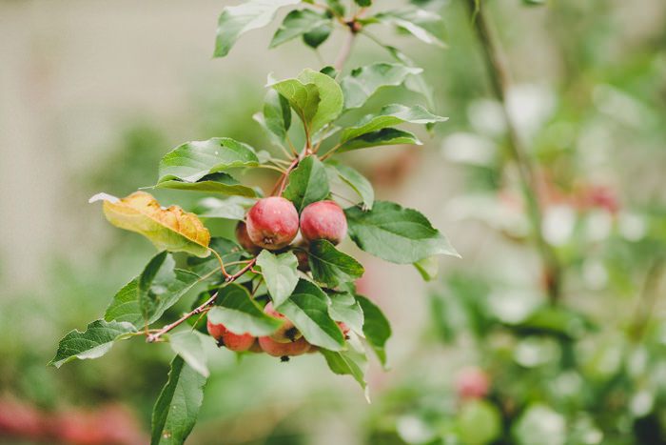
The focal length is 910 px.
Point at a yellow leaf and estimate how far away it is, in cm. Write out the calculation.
Location: (157, 222)
Edge pixels: (92, 196), (207, 243)
Apparent span = sqrt((207 - 92)^2 + (243 - 196)^2) = 124 px
True span: about 7.1 cm
Distance from the camera = focal length * true span / apparent span = 910 * 7.1 / 124 = 52.1 cm
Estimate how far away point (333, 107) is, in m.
0.570
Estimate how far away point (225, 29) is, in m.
0.587
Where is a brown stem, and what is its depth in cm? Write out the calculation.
Location: (199, 308)
Edge pixels: (148, 342), (256, 261)
Apparent span = sqrt((256 - 148)^2 + (342 - 261)^2) = 135 px
True span: about 7.6 cm
Distance from the camera = focal length * true span / apparent span = 910 * 7.6 / 135 = 51.2 cm
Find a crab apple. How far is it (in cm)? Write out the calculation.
Location: (272, 223)
Edge pixels: (256, 244), (290, 201)
Apparent span = sqrt((290 - 256)^2 + (244 - 201)^2) = 55 px
True span: about 3.3 cm
Distance from the camera = focal length * true span / apparent span = 910 * 3.3 / 55 = 54.6 cm
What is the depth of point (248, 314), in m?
0.505
